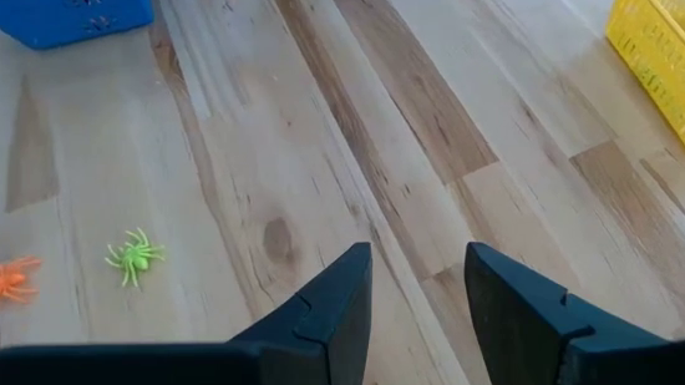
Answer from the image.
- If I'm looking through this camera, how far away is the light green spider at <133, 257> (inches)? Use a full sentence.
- The distance between the lens and the light green spider at <133, 257> is 9.4 inches.
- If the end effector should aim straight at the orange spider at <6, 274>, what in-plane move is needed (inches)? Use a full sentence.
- Getting the TCP in line with the orange spider at <6, 274> takes 9.1 inches left and 2.8 inches down.
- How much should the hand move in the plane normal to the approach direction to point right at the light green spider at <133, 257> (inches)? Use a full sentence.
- To line the gripper up with the light green spider at <133, 257> in its own frame, it should move 6.3 inches left and 2.6 inches down.
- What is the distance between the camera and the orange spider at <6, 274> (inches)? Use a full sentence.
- The depth of the orange spider at <6, 274> is 9.1 inches.
